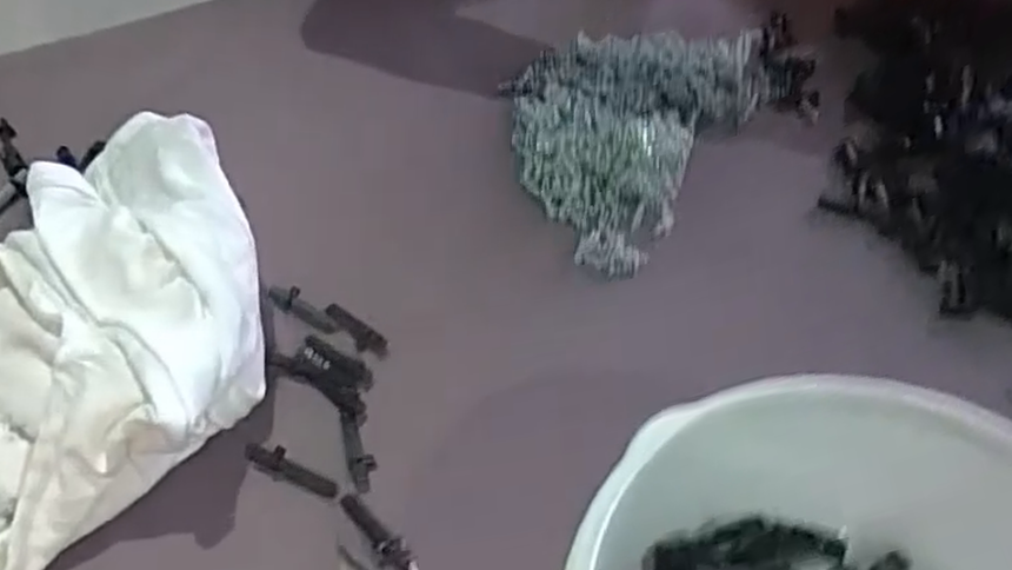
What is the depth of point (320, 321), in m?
0.376
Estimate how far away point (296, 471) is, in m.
0.327
